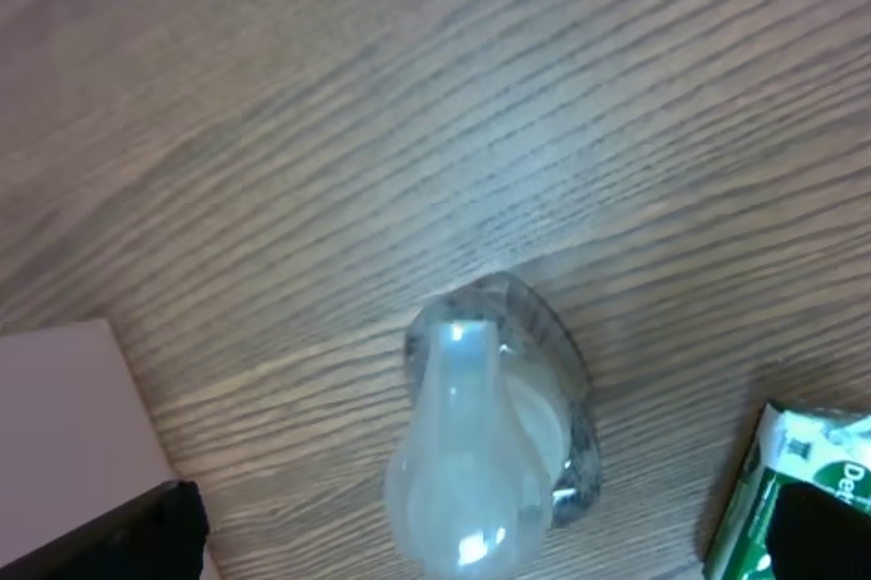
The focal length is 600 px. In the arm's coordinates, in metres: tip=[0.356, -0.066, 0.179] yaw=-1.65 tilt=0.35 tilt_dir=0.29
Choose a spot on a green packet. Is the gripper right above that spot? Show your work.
Green packet: at (831, 449)
Going straight down, the gripper lands at: (495, 455)
Error right in the picture ≈ 0.123 m
Error up in the picture ≈ -0.040 m
Picture right, in the arm's axes = (cos(yaw), sin(yaw)) = (cos(-1.65), sin(-1.65)) = (-0.079, -0.997)
Picture up, in the arm's axes = (-sin(yaw), cos(yaw)) = (0.997, -0.079)
Move = error right * picture right + error up * picture up = 0.123 * (-0.079, -0.997) + (-0.040) * (0.997, -0.079) = (-0.050, -0.119) m
New position = tip + move = (0.356, -0.066) + (-0.050, -0.119) = (0.306, -0.185) m
Length of the move = sqrt((-0.050)^2 + (-0.119)^2) = 0.129 m
Lined up (within 0.02 m)? 0.129 >= 0.02, so no
